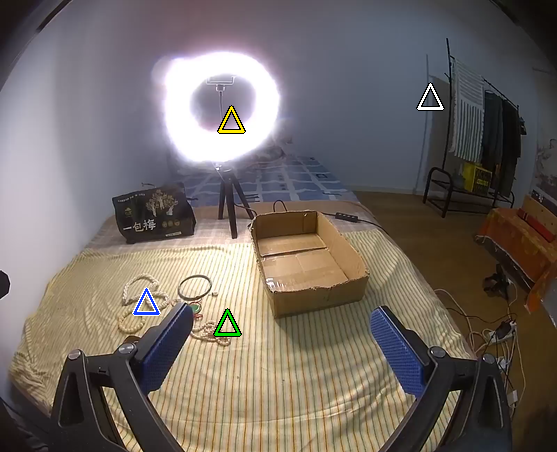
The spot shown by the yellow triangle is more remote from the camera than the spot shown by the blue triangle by 10.5 cm.
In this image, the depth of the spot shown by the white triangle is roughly 135.3 cm.
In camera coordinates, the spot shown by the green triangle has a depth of 32.4 cm.
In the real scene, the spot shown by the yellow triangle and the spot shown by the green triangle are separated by 44.9 cm, point to point.
